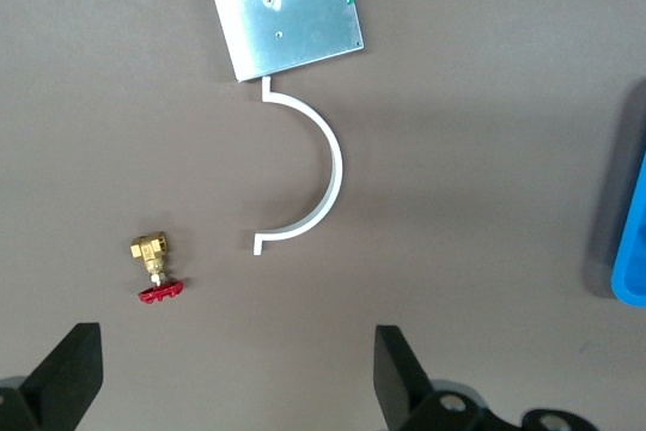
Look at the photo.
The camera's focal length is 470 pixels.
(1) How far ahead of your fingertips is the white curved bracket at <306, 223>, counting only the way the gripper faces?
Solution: roughly 35.0 centimetres
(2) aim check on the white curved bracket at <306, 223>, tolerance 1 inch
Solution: no
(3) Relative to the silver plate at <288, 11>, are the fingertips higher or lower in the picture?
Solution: lower
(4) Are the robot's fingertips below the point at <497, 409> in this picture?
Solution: no
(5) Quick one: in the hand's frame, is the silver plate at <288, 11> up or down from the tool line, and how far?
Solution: up 19.5 centimetres
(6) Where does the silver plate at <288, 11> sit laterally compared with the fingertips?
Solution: right 3.1 centimetres
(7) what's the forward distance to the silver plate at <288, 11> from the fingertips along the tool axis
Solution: roughly 30.3 centimetres
